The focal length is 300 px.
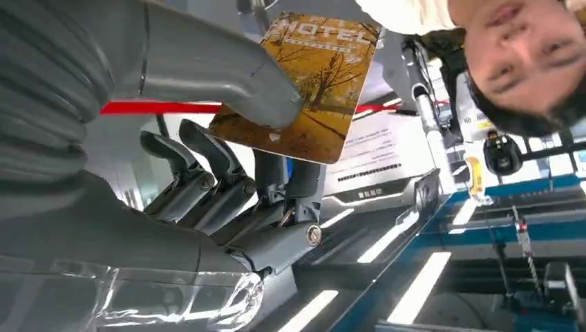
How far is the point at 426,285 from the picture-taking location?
2.871 m

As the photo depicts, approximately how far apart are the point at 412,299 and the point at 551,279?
4.263 ft

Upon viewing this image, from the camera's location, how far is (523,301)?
168.8 cm

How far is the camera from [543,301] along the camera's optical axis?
161.4cm

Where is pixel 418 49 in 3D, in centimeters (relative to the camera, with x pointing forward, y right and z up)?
(194.5, 81.8, 77.8)

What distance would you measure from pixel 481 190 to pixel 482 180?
6.0 centimetres

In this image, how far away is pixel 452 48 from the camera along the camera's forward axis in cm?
175.0

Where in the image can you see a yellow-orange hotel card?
(311,83)

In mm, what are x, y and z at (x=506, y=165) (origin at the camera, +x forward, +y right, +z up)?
(1757, 1266, 16)

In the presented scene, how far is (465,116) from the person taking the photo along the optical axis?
1685 millimetres

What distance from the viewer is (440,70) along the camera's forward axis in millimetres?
1820

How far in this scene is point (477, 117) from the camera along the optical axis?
164.3 centimetres

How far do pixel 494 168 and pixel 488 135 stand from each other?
25.0 centimetres

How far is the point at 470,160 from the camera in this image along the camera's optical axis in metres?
1.685

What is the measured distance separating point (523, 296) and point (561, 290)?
22.7cm
